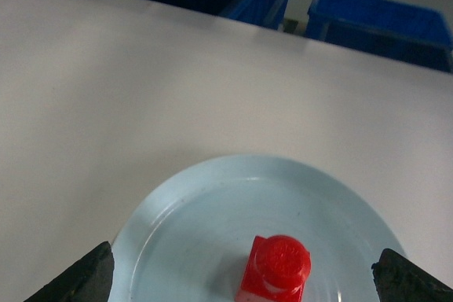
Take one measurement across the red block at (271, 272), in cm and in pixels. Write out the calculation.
True size ≈ 3.1 cm
Edges: (246, 264), (305, 283)
Size in the image = √((305 − 246)² + (283 − 264)²) = 62 px
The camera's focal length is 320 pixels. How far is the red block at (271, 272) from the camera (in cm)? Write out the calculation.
Distance from the camera = focal length × true size ÷ size in the image = 320 × 3.1 ÷ 62 = 16.0 cm
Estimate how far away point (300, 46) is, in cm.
34.0
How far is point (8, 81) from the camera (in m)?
0.296
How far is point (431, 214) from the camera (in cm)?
23.6
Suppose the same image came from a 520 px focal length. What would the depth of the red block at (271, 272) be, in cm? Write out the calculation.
Distance from the camera = focal length × true size ÷ size in the image = 520 × 3.1 ÷ 62 = 26.0 cm
